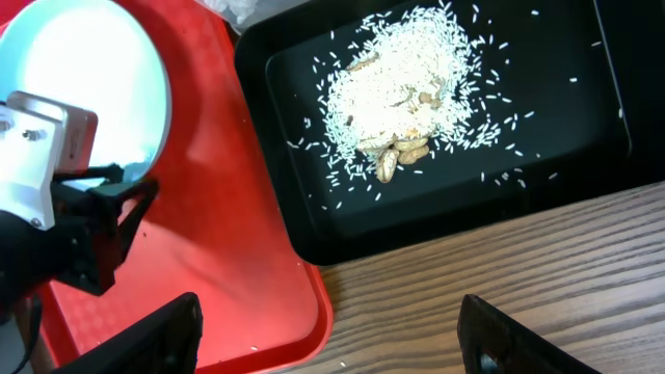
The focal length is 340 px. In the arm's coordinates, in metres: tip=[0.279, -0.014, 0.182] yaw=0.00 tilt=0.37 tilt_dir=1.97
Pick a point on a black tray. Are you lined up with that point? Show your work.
Black tray: at (582, 177)
Where the gripper would land: (364, 209)
Offset right in the image ≈ 0.158 m
Offset up in the image ≈ 0.029 m
Image right, in the arm's axes = (cos(yaw), sin(yaw)) = (cos(0.00), sin(0.00)) = (1.000, 0.000)
Image up, in the arm's axes = (-sin(yaw), cos(yaw)) = (0.000, 1.000)
Move = offset right × image right + offset up × image up = 0.158 × (1.000, 0.000) + 0.029 × (0.000, 1.000) = (0.158, 0.029) m
Target = tip + move = (0.279, -0.014) + (0.158, 0.029) = (0.437, 0.015) m
Length of the move = √(0.158² + 0.029²) = 0.161 m
Lined up (within 0.02 m)? 0.161 ≥ 0.02, so no
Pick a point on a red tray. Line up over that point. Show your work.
Red tray: at (209, 271)
Where the gripper would land: (364, 209)
Offset right in the image ≈ -0.143 m
Offset up in the image ≈ -0.065 m
Image right, in the arm's axes = (cos(yaw), sin(yaw)) = (cos(0.00), sin(0.00)) = (1.000, 0.000)
Image up, in the arm's axes = (-sin(yaw), cos(yaw)) = (0.000, 1.000)
Move = offset right × image right + offset up × image up = -0.143 × (1.000, 0.000) + (-0.065) × (0.000, 1.000) = (-0.143, -0.065) m
Target = tip + move = (0.279, -0.014) + (-0.143, -0.065) = (0.136, -0.079) m
Length of the move = √((-0.143)² + (-0.065)²) = 0.157 m
Already lined up (within 0.02 m)? 0.157 ≥ 0.02, so no
